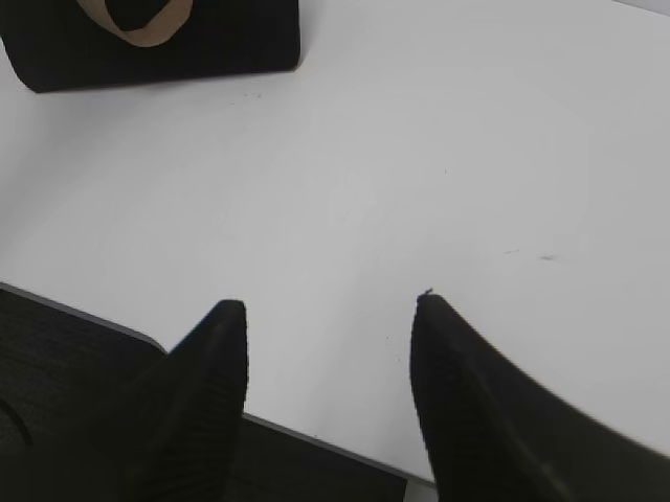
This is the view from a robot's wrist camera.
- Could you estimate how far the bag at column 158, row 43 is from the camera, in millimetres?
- Approximately 412 mm.
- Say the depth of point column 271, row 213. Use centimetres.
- 38.0 cm, roughly.
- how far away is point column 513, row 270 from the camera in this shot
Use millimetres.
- Point column 513, row 270 sits about 365 mm away.
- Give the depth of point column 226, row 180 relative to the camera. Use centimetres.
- I'd say 39.5 cm.
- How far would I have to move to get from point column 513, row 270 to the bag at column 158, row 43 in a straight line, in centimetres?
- Just about 32.4 cm.
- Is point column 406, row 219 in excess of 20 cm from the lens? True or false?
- true
